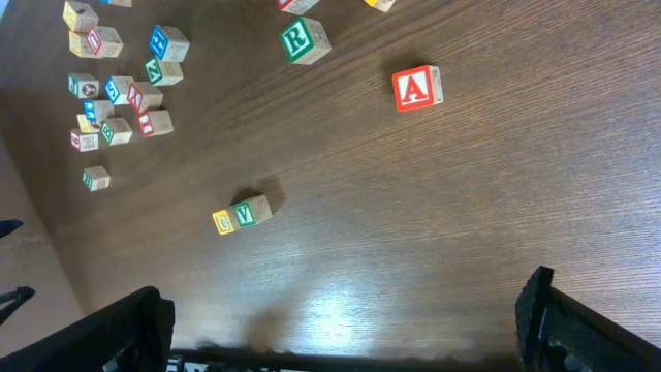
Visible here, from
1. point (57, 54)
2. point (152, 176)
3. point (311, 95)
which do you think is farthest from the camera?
point (57, 54)

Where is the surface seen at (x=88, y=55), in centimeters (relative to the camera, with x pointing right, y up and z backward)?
(-37.0, 20.1, -51.2)

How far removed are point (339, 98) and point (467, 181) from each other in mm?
144

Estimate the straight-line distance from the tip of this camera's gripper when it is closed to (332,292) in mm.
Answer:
327

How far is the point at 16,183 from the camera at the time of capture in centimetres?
85.9

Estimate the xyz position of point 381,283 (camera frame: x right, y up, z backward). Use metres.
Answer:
(0.059, -0.108, -0.366)

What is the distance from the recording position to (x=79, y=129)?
0.588 meters

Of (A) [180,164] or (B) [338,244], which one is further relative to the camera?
(A) [180,164]

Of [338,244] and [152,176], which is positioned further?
[152,176]

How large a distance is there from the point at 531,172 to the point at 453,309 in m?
0.153

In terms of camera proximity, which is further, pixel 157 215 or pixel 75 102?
pixel 75 102

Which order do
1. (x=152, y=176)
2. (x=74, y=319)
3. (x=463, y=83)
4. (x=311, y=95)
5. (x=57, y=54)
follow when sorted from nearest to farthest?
1. (x=463, y=83)
2. (x=311, y=95)
3. (x=152, y=176)
4. (x=57, y=54)
5. (x=74, y=319)

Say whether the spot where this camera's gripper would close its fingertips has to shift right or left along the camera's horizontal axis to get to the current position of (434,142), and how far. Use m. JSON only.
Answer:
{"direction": "right", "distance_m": 0.095}

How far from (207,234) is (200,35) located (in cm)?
27.6

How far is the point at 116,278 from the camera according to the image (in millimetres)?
716

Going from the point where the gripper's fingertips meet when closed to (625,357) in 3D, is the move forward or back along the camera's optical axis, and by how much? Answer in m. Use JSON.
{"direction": "back", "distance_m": 0.034}

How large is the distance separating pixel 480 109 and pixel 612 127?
8.7cm

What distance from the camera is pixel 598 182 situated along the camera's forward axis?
243mm

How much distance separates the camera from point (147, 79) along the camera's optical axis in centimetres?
48.2

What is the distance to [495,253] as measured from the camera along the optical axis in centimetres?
29.5

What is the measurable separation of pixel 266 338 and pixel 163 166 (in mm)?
305

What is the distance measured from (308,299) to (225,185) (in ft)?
0.611

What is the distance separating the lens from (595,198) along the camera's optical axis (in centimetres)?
24.7

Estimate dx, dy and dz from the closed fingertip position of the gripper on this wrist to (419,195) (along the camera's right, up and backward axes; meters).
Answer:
(0.087, 0.025, -0.222)

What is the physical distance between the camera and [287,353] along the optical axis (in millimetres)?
483

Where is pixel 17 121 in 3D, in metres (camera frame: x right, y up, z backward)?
(-0.723, 0.148, -0.773)

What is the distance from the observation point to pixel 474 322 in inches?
12.68
